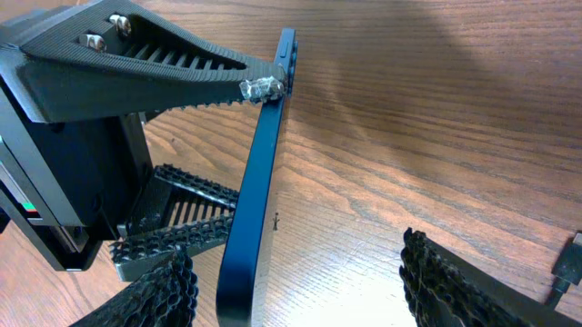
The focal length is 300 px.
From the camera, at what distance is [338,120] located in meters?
0.27

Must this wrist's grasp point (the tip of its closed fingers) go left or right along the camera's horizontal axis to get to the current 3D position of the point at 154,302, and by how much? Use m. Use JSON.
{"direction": "left", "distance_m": 0.034}

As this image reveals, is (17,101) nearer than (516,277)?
Yes

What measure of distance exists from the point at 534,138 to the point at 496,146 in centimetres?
2.2

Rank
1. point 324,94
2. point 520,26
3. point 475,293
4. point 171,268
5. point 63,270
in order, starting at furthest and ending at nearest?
point 324,94 > point 520,26 > point 63,270 > point 171,268 > point 475,293

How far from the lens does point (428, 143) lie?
0.23m

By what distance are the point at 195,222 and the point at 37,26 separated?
101mm

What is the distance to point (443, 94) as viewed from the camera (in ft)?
0.75

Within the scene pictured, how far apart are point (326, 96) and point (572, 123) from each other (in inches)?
6.97

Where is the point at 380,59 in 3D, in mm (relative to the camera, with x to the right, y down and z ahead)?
(82, -91, 261)

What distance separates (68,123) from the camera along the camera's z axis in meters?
0.10

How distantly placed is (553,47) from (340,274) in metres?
0.22

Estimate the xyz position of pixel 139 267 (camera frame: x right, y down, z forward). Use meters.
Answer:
(-0.069, 0.049, 0.136)

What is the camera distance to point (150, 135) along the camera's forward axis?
0.42 metres

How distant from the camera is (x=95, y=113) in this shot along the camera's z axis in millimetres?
87

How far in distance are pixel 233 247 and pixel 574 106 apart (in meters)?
0.24

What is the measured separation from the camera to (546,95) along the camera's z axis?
0.20 m

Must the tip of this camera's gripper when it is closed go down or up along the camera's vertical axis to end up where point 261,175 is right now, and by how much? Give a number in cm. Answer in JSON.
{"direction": "up", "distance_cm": 3.1}

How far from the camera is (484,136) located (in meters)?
0.21

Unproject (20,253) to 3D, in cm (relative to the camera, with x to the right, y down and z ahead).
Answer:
(-52.4, 18.0, 57.2)

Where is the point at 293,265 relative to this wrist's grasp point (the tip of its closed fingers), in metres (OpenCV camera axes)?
(0.005, 0.059, 0.172)

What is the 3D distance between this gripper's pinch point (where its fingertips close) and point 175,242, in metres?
0.07

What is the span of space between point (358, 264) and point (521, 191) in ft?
0.41

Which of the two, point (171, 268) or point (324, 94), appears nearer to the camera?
point (171, 268)

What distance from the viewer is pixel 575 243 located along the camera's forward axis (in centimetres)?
17.3

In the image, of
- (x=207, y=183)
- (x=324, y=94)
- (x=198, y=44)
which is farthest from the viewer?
(x=324, y=94)

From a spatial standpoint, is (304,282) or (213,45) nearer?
(213,45)
